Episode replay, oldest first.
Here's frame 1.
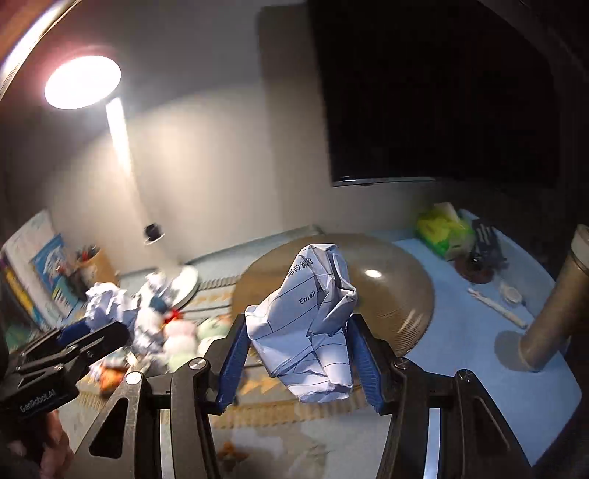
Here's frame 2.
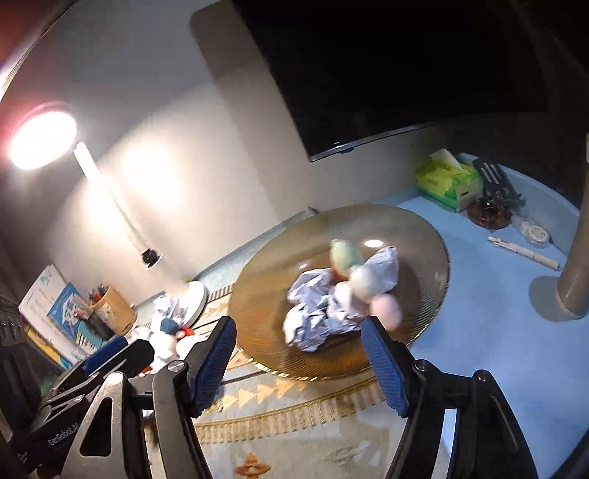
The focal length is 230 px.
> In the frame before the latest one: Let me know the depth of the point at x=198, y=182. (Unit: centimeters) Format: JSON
{"value_cm": 42.1}
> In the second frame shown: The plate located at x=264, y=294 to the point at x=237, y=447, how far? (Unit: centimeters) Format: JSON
{"value_cm": 21.9}
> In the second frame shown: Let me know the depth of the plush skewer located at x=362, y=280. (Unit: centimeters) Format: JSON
{"value_cm": 22.2}
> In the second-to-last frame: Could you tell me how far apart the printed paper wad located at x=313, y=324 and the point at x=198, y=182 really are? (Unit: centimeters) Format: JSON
{"value_cm": 42.7}
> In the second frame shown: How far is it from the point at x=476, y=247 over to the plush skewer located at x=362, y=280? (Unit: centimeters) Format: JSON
{"value_cm": 21.7}
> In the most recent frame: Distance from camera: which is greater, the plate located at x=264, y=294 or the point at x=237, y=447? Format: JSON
{"value": "plate located at x=264, y=294"}
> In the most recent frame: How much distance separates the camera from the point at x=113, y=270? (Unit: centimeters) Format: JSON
{"value_cm": 46.6}
